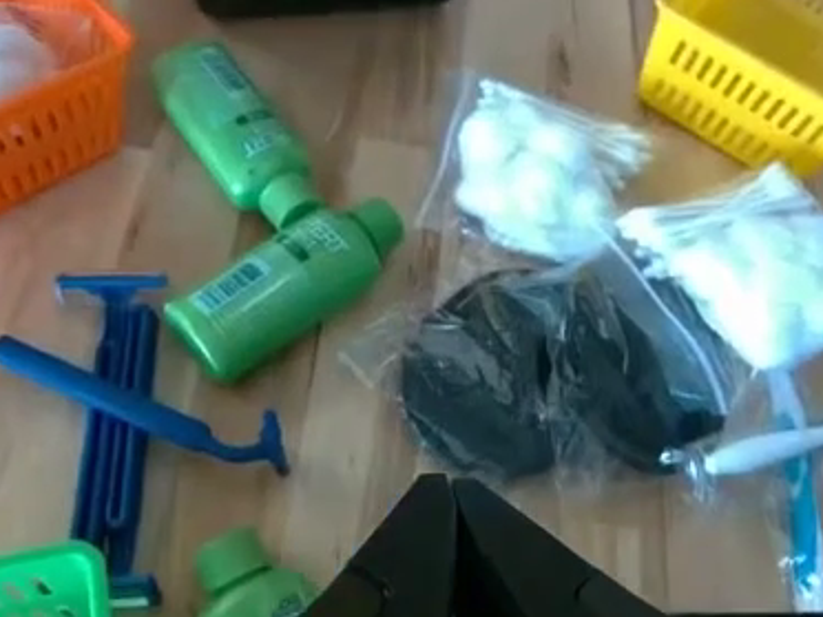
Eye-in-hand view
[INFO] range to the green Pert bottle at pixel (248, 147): 11.6 in
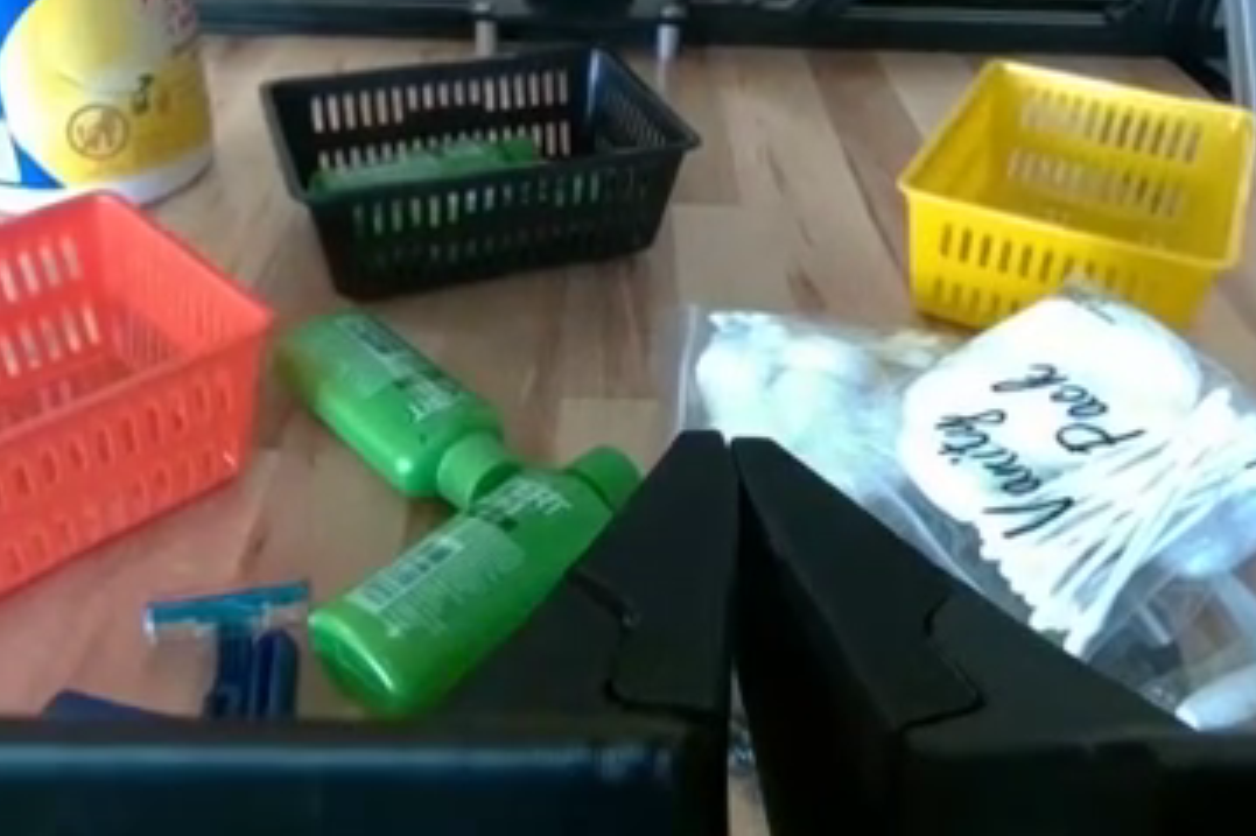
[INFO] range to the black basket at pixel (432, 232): 17.0 in
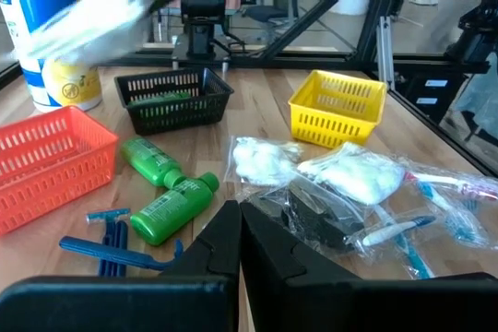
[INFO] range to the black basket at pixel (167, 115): 16.6 in
